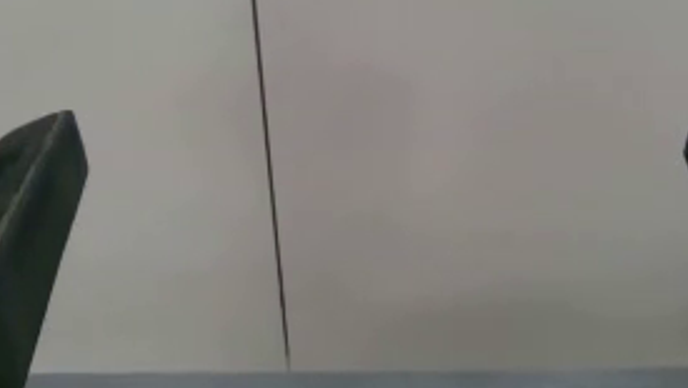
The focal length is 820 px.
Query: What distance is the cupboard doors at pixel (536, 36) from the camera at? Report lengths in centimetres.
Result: 54.4 cm or so.
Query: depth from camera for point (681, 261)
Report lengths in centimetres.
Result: It's about 68.7 cm away.
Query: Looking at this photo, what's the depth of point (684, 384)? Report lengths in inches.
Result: Close to 33.5 in.
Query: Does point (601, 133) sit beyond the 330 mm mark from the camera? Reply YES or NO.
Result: YES
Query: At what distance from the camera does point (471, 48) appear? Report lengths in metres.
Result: Roughly 0.548 m from the viewpoint.
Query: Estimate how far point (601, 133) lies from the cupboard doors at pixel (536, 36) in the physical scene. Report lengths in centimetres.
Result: I get 10.1 cm.
